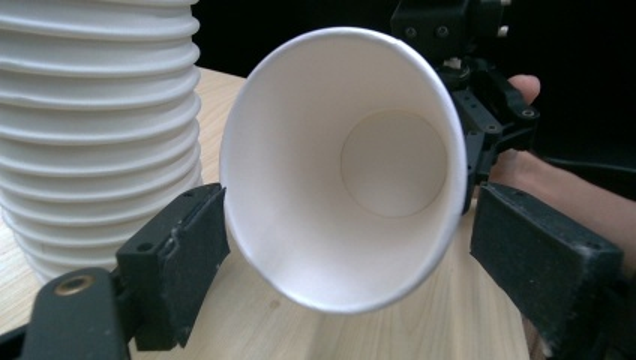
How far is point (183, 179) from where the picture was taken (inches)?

6.4 in

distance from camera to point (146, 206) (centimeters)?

14.4 cm

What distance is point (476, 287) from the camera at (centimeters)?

24.0 cm

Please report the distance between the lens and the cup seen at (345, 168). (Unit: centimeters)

15.3 cm

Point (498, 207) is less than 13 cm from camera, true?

yes

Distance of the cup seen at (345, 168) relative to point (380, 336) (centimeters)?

10.9 cm

